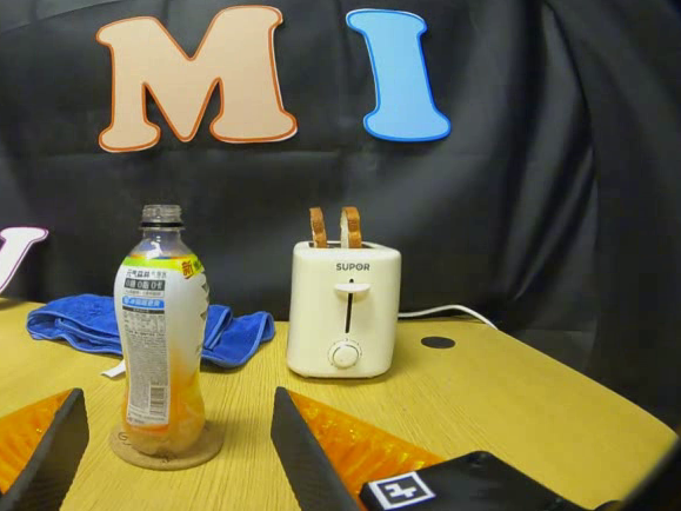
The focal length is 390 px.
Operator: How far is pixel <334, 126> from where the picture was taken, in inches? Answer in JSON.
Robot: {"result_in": 26.3}
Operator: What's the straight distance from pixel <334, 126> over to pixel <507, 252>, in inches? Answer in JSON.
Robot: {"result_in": 19.5}
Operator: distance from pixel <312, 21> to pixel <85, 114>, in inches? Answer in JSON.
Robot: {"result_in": 20.4}
